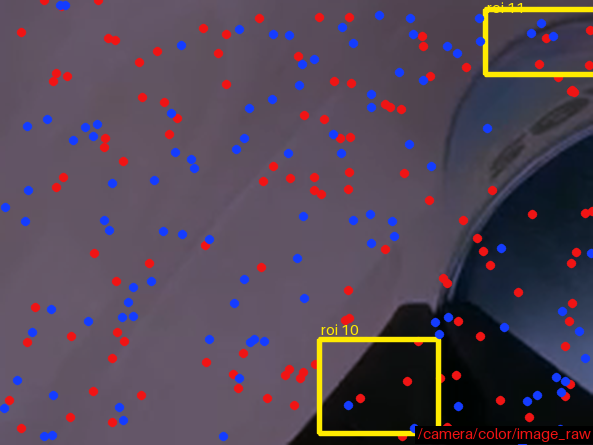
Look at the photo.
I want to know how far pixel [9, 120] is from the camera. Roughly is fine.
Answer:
218 millimetres
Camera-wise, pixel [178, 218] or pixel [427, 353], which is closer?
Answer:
pixel [427, 353]
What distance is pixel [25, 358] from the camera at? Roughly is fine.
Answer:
241 millimetres
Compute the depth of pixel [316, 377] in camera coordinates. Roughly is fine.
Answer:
231 millimetres
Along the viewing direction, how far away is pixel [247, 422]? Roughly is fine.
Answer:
239 millimetres
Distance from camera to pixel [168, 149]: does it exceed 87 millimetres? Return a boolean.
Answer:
true
